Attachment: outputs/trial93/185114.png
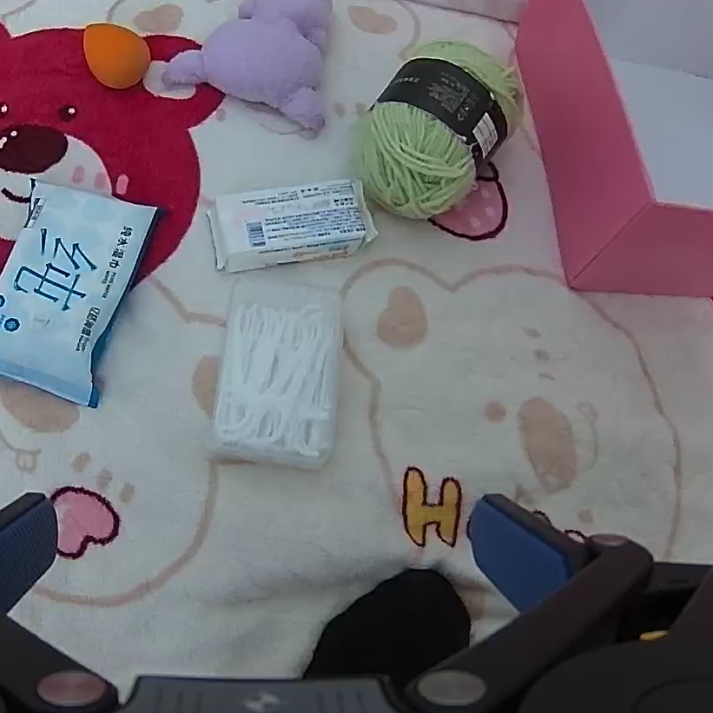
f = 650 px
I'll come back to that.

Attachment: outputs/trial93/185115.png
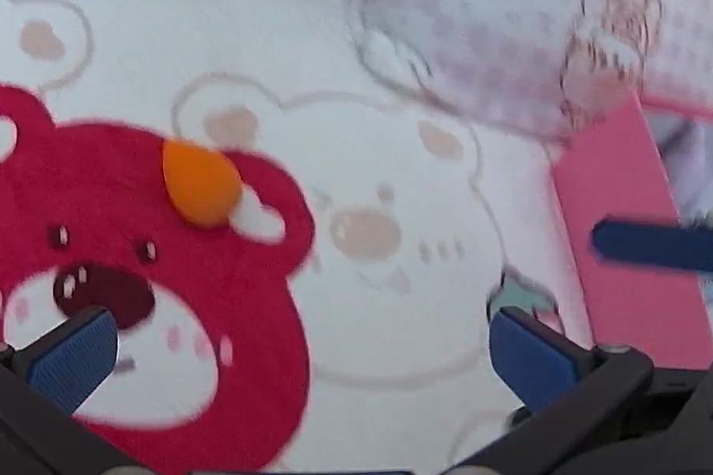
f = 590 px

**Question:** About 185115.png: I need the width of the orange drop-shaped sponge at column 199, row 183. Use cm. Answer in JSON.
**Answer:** {"value_cm": 4.4}

